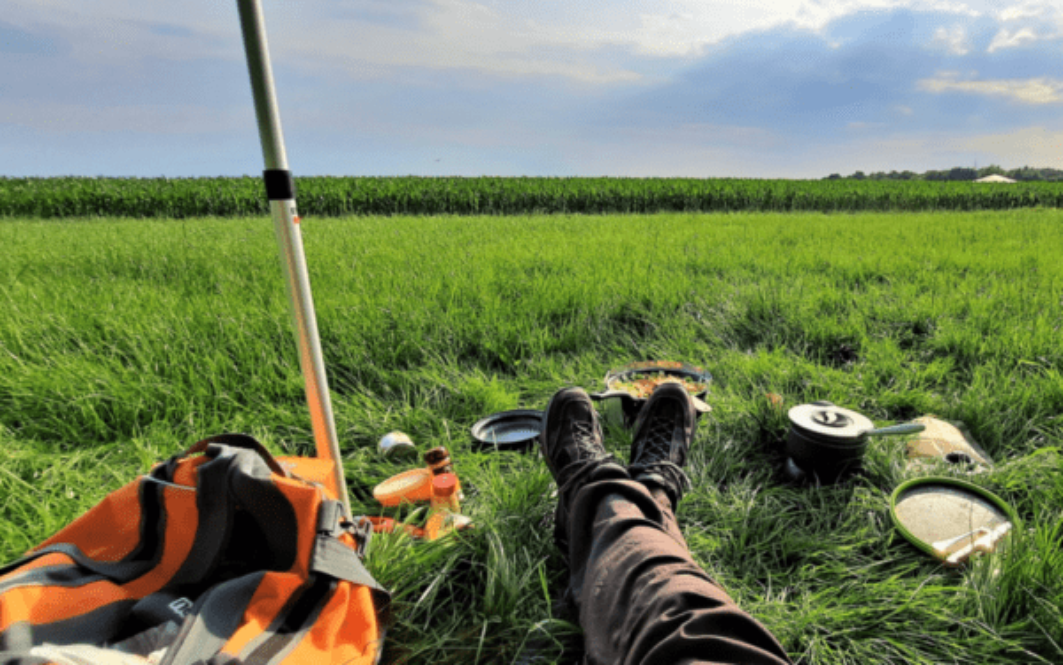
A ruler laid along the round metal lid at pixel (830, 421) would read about 16.0 cm.
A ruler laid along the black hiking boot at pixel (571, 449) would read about 30.9 cm.
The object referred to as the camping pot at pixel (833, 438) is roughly 25.2 cm long.
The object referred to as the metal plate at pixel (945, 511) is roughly 21.1 cm long.
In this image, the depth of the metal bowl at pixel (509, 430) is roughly 131.7 cm.
